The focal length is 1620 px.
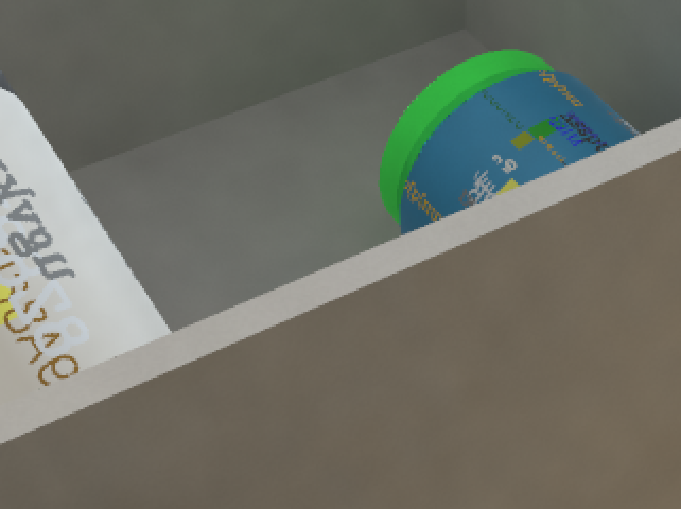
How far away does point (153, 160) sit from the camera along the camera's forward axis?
60.4cm

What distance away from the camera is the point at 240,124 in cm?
61.7

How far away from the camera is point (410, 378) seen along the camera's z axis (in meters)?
0.269

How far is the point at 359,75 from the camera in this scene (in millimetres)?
638
